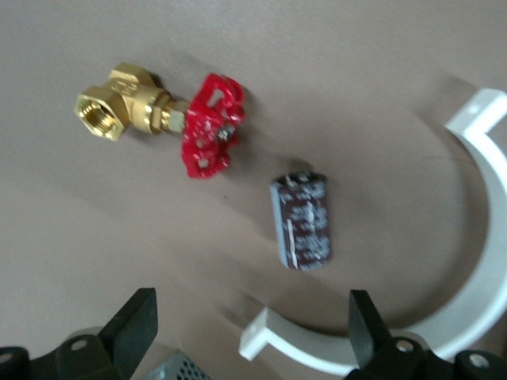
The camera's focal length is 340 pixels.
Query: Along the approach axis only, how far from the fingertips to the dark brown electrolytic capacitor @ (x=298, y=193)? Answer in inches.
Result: 0.5 inches
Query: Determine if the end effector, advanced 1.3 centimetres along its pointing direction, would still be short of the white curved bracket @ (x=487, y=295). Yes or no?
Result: yes
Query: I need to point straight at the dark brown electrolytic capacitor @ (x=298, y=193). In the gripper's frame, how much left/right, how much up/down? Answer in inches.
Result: 0.9 inches to the right / 2.1 inches up
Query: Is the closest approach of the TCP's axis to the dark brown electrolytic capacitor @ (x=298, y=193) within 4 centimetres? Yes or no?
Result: no
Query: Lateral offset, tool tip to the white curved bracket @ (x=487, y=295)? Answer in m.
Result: 0.128 metres to the right
